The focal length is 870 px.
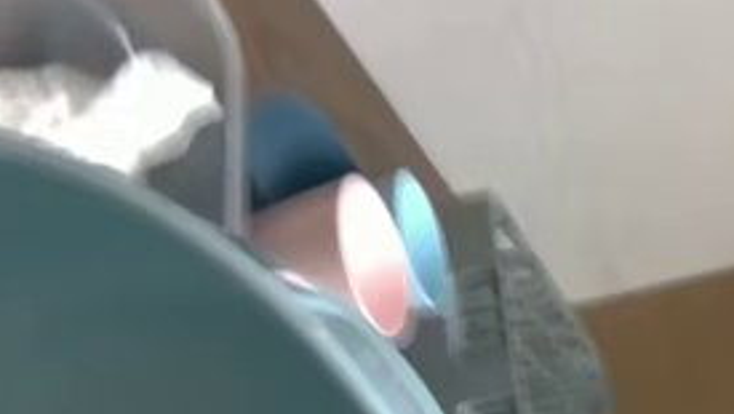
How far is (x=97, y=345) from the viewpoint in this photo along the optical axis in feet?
0.415

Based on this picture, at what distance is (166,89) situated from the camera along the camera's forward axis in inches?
11.19

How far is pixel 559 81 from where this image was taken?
793 millimetres

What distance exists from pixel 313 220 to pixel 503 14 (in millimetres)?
398

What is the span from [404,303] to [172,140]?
0.168 meters

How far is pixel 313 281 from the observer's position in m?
0.366

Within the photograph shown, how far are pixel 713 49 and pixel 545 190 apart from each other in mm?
256

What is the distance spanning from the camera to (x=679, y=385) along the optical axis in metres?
1.114

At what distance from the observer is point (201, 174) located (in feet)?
0.922

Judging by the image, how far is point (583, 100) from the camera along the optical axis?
2.682ft

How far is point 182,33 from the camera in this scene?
0.978 ft

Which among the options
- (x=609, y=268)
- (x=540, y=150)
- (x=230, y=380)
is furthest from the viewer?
(x=609, y=268)

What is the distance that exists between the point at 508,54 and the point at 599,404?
1.463 feet

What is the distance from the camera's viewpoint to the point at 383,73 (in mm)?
777

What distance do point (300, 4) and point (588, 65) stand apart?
267mm

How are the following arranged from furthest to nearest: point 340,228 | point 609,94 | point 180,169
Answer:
point 609,94 > point 340,228 > point 180,169

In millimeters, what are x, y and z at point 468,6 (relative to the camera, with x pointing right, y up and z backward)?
(83, 158, -708)

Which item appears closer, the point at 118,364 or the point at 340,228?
the point at 118,364

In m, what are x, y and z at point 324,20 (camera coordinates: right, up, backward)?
(-0.030, 0.143, -0.705)

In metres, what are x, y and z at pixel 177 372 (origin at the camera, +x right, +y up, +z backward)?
(-0.026, -0.023, -0.124)

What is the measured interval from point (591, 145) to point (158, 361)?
0.801m

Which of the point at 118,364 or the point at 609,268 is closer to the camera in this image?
the point at 118,364

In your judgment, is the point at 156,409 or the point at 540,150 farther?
the point at 540,150
